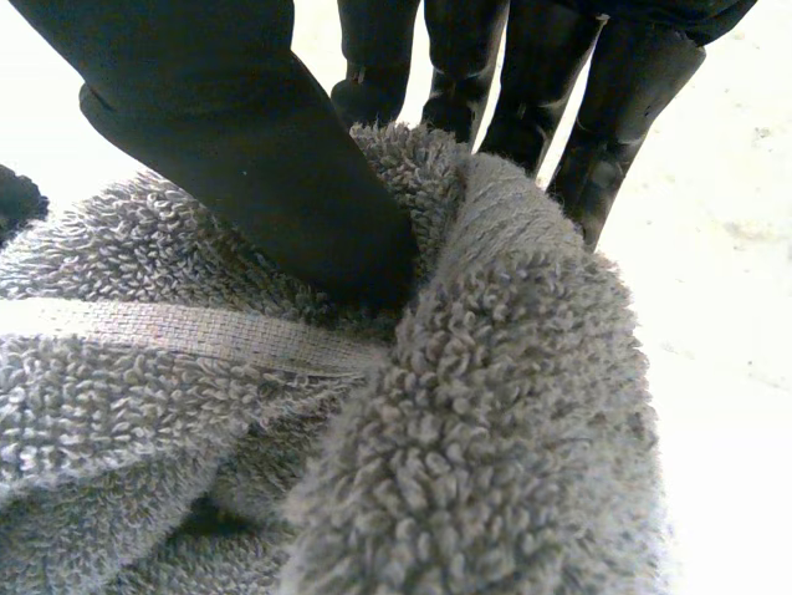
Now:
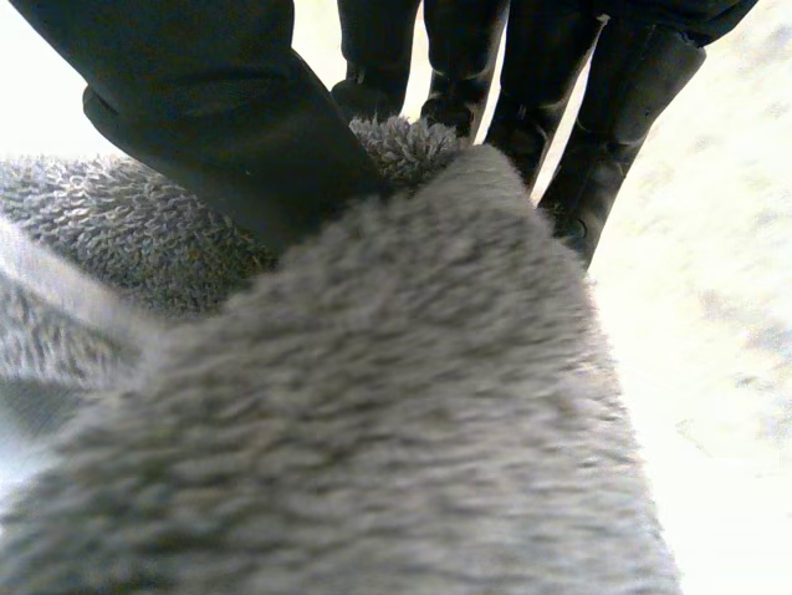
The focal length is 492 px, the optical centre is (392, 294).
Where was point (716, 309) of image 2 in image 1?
[744, 237]
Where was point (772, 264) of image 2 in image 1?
[783, 177]
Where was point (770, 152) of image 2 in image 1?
[742, 75]
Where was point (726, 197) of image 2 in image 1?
[715, 128]
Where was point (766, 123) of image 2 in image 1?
[729, 51]
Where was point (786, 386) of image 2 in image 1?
out of view
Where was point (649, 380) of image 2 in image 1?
[702, 329]
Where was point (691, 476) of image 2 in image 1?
[785, 411]
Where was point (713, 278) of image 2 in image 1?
[730, 208]
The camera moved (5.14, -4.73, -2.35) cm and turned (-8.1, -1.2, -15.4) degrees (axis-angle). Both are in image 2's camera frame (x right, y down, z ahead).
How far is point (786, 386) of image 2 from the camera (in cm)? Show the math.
In image 1: out of view, so can't triangulate
Depth by eye ≈ 53.8 cm
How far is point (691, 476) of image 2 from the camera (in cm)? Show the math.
In image 1: (785, 411)
Lens distortion: small
Corrected for the turn = (785, 411) rotated by (8.1, 1.2, 15.4) degrees = (751, 440)
Parallax in x = 751 - 691 = 60 px
Pixels from centre = 751 - 392 = 359 px
Depth = (focal length × move right - pixels from centre × move ahead) / parallax = (492 × 5.14 - 359 × (-2.35)) / 60 = (2528.88 - (-843.65)) / 60 = 3372.53 / 60 = 56.2 cm
